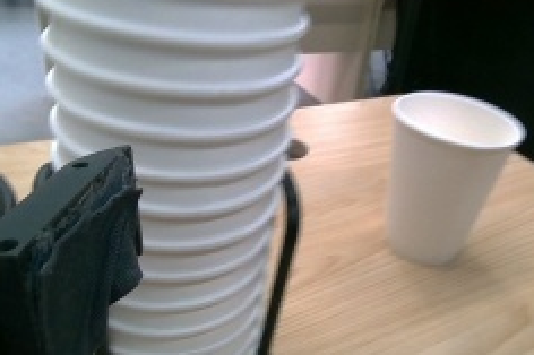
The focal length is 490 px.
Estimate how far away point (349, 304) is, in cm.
32.6
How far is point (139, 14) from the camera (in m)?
0.130
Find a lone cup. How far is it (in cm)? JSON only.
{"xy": [444, 175], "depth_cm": 32.3}
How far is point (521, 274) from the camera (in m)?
0.374
